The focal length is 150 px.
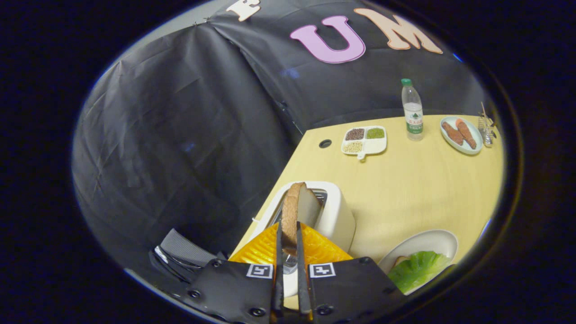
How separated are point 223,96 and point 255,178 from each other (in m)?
0.56

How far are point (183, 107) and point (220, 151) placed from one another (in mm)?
332

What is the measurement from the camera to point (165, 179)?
1.631 feet

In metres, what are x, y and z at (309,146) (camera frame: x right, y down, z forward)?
(0.079, -0.112, 0.654)

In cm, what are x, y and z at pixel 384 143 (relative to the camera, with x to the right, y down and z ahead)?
(31.0, -9.3, 42.4)

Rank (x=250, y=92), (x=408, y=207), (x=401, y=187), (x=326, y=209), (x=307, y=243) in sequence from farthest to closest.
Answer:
(x=250, y=92)
(x=401, y=187)
(x=408, y=207)
(x=326, y=209)
(x=307, y=243)

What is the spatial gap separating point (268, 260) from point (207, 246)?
916mm

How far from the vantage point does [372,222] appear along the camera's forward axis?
28.1 cm

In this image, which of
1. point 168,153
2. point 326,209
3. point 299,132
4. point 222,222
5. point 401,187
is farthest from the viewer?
point 299,132

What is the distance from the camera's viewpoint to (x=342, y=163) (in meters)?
0.47

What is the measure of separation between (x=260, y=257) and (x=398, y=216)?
0.32 m

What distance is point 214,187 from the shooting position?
2.275ft

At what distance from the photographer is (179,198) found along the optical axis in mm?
556

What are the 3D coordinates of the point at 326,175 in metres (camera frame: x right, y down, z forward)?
(0.111, 0.028, 0.470)

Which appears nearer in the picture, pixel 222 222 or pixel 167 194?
pixel 167 194

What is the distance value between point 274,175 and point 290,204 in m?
0.78

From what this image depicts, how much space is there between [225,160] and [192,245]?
562 mm

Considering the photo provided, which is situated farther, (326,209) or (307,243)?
(326,209)

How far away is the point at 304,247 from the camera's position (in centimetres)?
9.5

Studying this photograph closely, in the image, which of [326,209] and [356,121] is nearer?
[326,209]

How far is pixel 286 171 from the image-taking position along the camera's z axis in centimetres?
58.3

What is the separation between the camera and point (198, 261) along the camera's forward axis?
52.0 centimetres

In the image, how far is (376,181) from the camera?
0.36m
